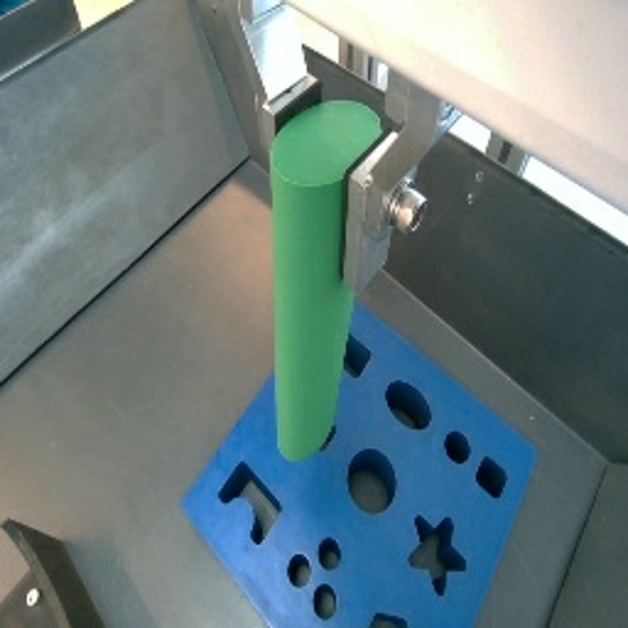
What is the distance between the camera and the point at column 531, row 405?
about 411 mm
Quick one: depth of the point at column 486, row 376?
about 426 mm
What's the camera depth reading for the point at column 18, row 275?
about 433 mm
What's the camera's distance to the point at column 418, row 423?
about 394 mm
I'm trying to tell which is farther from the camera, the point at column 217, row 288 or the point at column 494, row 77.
the point at column 217, row 288
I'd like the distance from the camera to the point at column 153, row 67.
about 484 mm
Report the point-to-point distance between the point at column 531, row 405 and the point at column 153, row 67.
about 542 mm
